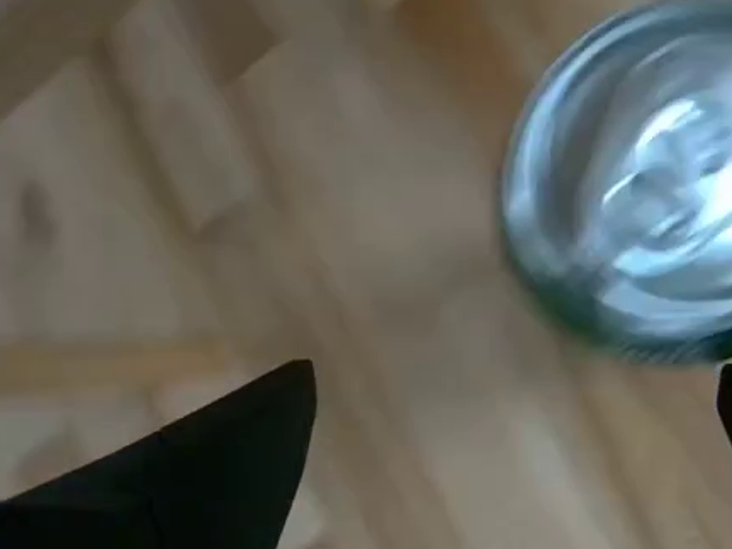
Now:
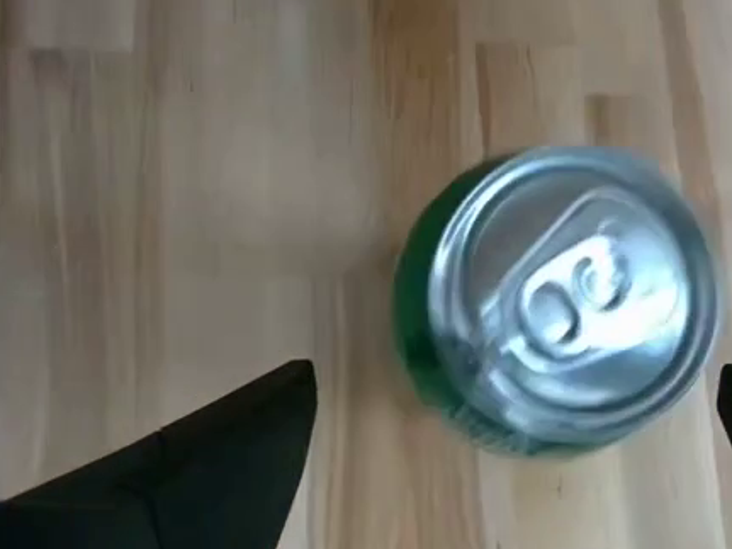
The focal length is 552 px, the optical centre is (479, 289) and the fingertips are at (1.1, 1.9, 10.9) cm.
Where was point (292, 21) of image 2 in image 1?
[347, 78]
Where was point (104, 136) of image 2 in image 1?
[271, 261]
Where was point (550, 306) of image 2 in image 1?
[646, 198]
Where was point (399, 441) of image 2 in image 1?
[633, 391]
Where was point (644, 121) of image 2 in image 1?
out of view
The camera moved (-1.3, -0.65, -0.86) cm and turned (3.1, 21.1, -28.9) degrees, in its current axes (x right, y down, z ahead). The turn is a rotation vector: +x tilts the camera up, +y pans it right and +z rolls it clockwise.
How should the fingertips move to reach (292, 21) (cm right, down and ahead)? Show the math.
In image 1: (347, 78)
Lens distortion: small
With the camera's turn undone = (347, 78) rotated by (-3.1, -21.1, 28.9) degrees = (251, -9)
Shift in x = 251 − 292 = -41 px
Pixels from centre = 251 − 479 = -228 px
Depth = (focal length × move right − pixels from centre × move ahead) ÷ shift = (552 × (-1.3) − (-228) × (-0.86)) ÷ (-41) = (-717.6 − 196.08) ÷ (-41) = -913.68 ÷ (-41) = 22.3 cm
Right of the camera = (x − centre x) × depth ÷ focal length = (292 − 479) × 22.3 ÷ 552 = -7.6 cm
Down from the camera = (y − centre y) × depth ÷ focal length = (21 − 289) × 22.3 ÷ 552 = -10.8 cm
From the fingertips = (right, down, depth) − fingertips = (-7.6, -10.8, 22.3) − (1.1, 1.9, 10.9) = (-8.7, -12.7, 11.4) cm
If I closed now, would that point be between the fingertips? no
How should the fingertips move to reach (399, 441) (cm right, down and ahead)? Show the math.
In image 1: (633, 391)
Lens distortion: small
With the camera's turn undone = (633, 391) rotated by (-3.1, -21.1, 28.9) degrees = (359, 431)
Shift in x = 359 − 399 = -40 px
Pixels from centre = 359 − 479 = -120 px
Depth = (focal length × move right − pixels from centre × move ahead) ÷ shift = (552 × (-1.3) − (-120) × (-0.86)) ÷ (-40) = (-717.6 − 103.2) ÷ (-40) = -820.8 ÷ (-40) = 20.5 cm
Right of the camera = (x − centre x) × depth ÷ focal length = (399 − 479) × 20.5 ÷ 552 = -3.0 cm
Down from the camera = (y − centre y) × depth ÷ focal length = (441 − 289) × 20.5 ÷ 552 = 5.6 cm
From the fingertips = (right, down, depth) − fingertips = (-3.0, 5.6, 20.5) − (1.1, 1.9, 10.9) = (-4.1, 3.7, 9.6) cm
If I closed now, would that point be between the fingertips? no
